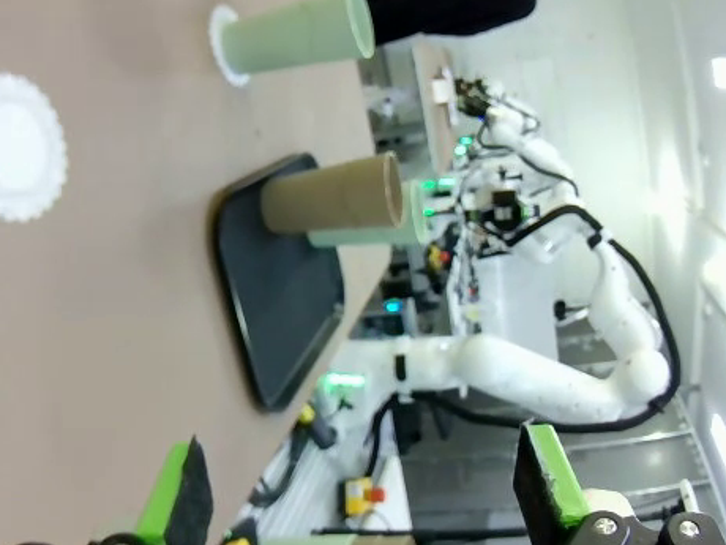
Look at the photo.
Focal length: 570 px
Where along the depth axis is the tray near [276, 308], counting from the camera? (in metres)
It's 0.698 meters away.
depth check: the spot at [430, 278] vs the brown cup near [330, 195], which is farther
The spot at [430, 278], I'd say.
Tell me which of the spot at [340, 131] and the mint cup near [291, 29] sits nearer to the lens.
It looks like the mint cup near [291, 29] is nearer.
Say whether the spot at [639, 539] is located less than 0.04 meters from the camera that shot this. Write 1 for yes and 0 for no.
0
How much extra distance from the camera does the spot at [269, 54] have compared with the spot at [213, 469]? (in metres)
About 0.079 meters further away.
